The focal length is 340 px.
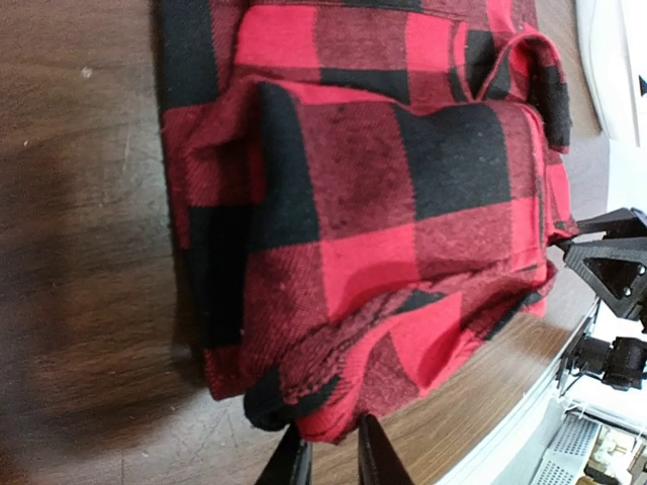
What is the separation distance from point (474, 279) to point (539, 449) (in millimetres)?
716

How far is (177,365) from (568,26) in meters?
0.51

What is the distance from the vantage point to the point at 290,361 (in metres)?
0.08

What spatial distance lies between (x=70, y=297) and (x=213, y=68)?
0.241 ft

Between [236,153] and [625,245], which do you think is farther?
[625,245]

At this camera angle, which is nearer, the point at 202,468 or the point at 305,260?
the point at 305,260

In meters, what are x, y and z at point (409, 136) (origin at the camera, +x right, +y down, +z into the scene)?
(0.022, -0.032, 0.089)

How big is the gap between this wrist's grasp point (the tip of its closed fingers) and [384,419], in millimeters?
87

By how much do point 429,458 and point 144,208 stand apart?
244 mm

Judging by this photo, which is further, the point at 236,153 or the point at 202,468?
the point at 202,468

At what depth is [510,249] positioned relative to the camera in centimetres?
10.6

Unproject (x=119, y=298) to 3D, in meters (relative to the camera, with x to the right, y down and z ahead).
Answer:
(-0.059, 0.013, 0.082)

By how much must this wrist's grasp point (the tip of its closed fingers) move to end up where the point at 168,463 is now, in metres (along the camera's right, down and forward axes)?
(-0.060, 0.023, 0.004)

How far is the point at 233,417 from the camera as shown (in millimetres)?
111

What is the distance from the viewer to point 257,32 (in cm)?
7.9

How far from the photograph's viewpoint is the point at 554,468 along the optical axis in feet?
1.82

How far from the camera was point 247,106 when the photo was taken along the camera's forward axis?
0.08m

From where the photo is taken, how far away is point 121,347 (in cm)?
8.4

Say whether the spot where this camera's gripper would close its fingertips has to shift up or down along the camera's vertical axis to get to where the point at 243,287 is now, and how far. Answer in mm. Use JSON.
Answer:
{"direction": "up", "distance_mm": 44}

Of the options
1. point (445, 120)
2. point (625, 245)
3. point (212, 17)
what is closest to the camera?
point (212, 17)

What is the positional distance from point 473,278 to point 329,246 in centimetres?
4.9

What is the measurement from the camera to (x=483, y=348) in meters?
0.23

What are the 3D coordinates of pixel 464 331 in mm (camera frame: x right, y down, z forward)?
(49, 30, 118)

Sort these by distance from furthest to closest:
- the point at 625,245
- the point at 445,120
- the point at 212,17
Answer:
1. the point at 625,245
2. the point at 445,120
3. the point at 212,17

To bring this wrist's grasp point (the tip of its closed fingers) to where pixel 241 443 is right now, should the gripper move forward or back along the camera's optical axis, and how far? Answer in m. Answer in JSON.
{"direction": "forward", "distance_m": 0.021}

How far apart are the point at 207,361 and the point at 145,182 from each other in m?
0.05

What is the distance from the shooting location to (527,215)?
10.7 cm
